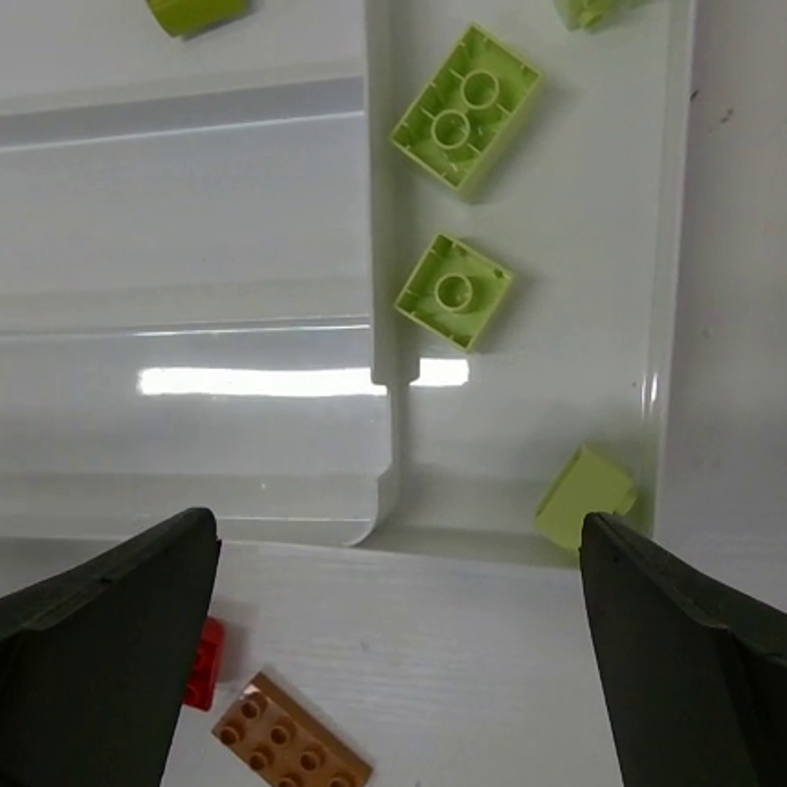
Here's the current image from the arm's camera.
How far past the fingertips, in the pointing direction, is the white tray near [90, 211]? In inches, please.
7.1 inches

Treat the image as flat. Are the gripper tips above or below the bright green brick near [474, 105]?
below

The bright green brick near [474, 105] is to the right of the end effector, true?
yes

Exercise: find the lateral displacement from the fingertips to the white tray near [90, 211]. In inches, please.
left 5.3 inches

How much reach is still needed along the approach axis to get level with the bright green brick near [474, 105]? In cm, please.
16.8 centimeters

